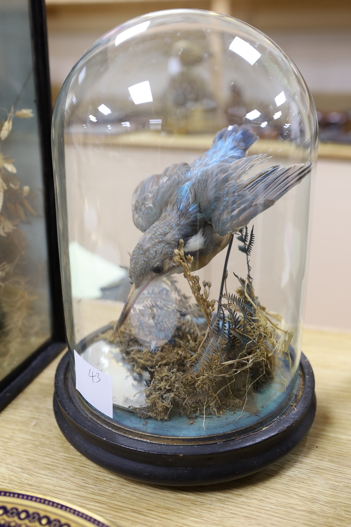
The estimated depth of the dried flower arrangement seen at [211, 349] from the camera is 440 millimetres.
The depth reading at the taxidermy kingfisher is 446 millimetres.
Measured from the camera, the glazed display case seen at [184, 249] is 444 millimetres away.
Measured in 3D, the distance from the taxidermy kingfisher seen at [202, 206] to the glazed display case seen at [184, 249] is 30 millimetres.
